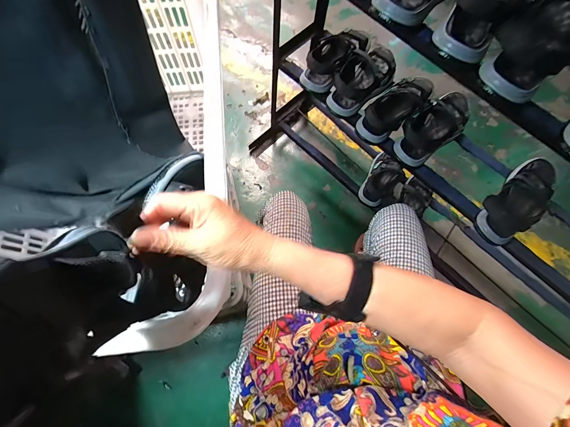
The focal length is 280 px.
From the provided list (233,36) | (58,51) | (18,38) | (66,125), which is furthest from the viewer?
(233,36)

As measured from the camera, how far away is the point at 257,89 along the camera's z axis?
1326 mm

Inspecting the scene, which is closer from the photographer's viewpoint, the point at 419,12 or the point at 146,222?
the point at 146,222

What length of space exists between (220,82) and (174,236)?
1.094 feet

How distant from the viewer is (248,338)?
512mm

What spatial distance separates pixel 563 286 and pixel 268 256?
85.7 cm

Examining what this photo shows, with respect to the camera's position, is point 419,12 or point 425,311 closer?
point 425,311

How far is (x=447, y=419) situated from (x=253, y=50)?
157.5 cm

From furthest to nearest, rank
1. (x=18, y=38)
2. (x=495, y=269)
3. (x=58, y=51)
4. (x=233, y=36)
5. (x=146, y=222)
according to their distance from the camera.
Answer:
(x=233, y=36)
(x=495, y=269)
(x=58, y=51)
(x=18, y=38)
(x=146, y=222)

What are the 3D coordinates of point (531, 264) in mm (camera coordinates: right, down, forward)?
(648, 134, 733)

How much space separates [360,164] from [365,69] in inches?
19.94

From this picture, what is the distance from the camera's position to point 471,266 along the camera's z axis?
39.91 inches

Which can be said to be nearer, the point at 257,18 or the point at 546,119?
the point at 546,119

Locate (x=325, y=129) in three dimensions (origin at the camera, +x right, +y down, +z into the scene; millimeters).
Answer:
(187, -393, 1296)

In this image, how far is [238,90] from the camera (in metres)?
1.318

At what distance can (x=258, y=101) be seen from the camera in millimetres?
1303

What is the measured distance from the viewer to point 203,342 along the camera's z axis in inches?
37.46

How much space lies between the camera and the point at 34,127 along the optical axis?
415 mm

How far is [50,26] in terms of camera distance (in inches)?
14.55

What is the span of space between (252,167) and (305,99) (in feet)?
1.193

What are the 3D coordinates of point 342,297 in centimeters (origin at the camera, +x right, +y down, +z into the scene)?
(5.6, 8.1, 26.9)

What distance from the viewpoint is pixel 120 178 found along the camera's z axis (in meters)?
0.555

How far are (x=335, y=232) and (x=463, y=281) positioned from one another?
1.597 feet
